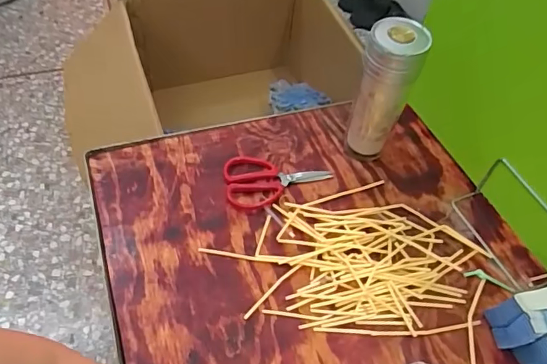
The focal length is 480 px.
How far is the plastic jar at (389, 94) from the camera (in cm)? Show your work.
Opposite edges: (410, 18), (352, 152)
Real size ~ 18.6 cm
Size in the image = sqrt((410 - 352)**2 + (152 - 18)**2) = 146 px
Depth = focal length * real size / size in the image = 480 * 18.6 / 146 = 61.2 cm
